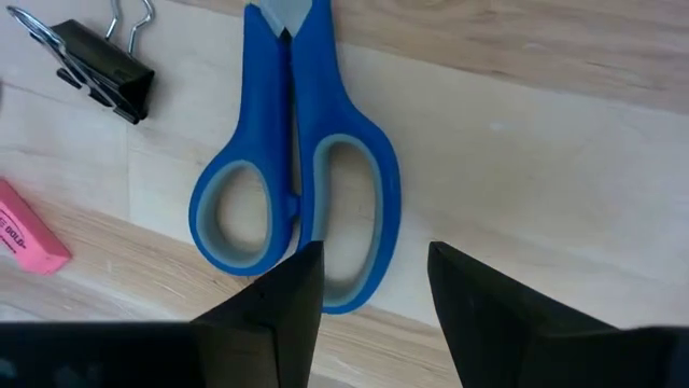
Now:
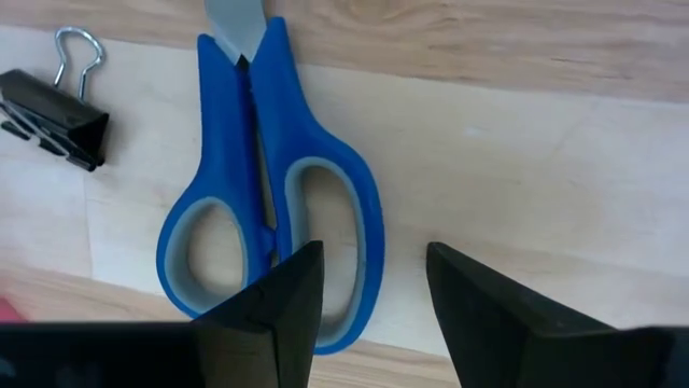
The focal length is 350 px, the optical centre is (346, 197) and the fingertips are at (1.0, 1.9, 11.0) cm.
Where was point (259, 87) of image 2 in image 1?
[299, 62]
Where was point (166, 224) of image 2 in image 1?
[199, 181]
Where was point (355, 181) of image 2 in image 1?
[380, 161]
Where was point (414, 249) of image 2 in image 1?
[427, 229]
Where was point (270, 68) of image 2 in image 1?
[312, 44]
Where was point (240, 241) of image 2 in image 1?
[267, 205]
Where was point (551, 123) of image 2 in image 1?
[576, 125]
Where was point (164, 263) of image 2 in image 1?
[195, 217]
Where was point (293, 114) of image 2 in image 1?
[328, 92]
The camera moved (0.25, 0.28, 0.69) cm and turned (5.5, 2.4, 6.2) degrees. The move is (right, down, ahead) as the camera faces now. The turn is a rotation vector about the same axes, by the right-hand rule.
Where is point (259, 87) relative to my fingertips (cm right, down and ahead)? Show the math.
In image 1: (299, 62)
Lens distortion: small
Corrected for the turn = (299, 62) rotated by (-5.5, -2.4, -6.2) degrees = (273, 105)
Parallax in y = 105 - 87 = 18 px
Pixels from centre = 105 - 197 = -92 px
Depth = (focal length × move down - pixels from centre × move ahead) / parallax = (350 × 0.28 - (-92) × 0.69) / 18 = (98 - (-63.48)) / 18 = 161.48 / 18 = 9.0 cm
Right of the camera = (x - centre x) × depth / focal length = (259 - 346) × 9.0 / 350 = -2.2 cm
Down from the camera = (y - centre y) × depth / focal length = (87 - 197) × 9.0 / 350 = -2.8 cm
From the fingertips = (right, down, depth) - fingertips = (-2.2, -2.8, 9.0) - (1.0, 1.9, 11.0) = (-3.2, -4.7, -2.0) cm
Between the fingers? no
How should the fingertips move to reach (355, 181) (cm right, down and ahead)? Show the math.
In image 1: (380, 161)
Lens distortion: small
Corrected for the turn = (380, 161) rotated by (-5.5, -2.4, -6.2) degrees = (363, 192)
Parallax in y = 192 - 181 = 11 px
Pixels from centre = 192 - 197 = -5 px
Depth = (focal length × move down - pixels from centre × move ahead) / parallax = (350 × 0.28 - (-5) × 0.69) / 11 = (98 - (-3.45)) / 11 = 101.45 / 11 = 9.2 cm
Right of the camera = (x - centre x) × depth / focal length = (355 - 346) × 9.2 / 350 = 0.2 cm
Down from the camera = (y - centre y) × depth / focal length = (181 - 197) × 9.2 / 350 = -0.4 cm
From the fingertips = (right, down, depth) - fingertips = (0.2, -0.4, 9.2) - (1.0, 1.9, 11.0) = (-0.8, -2.3, -1.8) cm
Between the fingers? no
